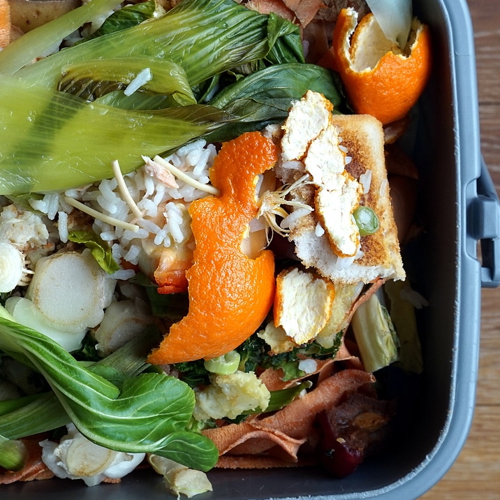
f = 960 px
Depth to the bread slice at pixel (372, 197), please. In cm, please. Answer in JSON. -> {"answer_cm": 34}
